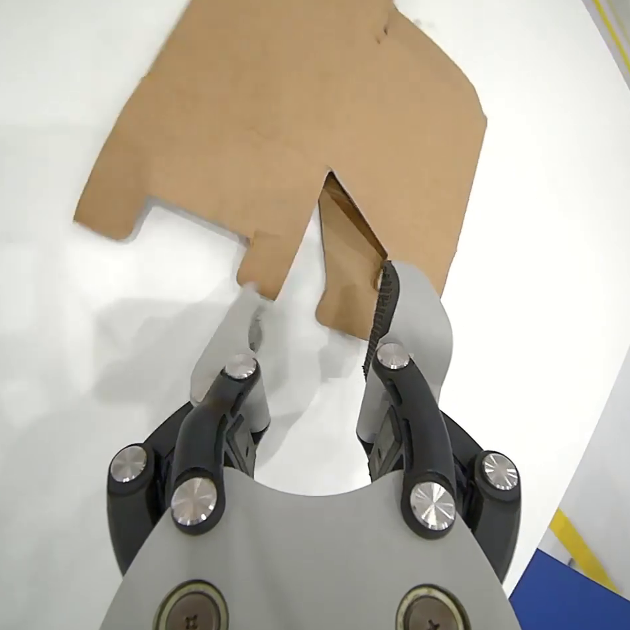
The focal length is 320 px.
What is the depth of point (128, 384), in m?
0.119
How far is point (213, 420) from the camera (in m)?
0.075
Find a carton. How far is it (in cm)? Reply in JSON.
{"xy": [292, 109], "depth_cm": 15.0}
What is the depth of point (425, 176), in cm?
18.2
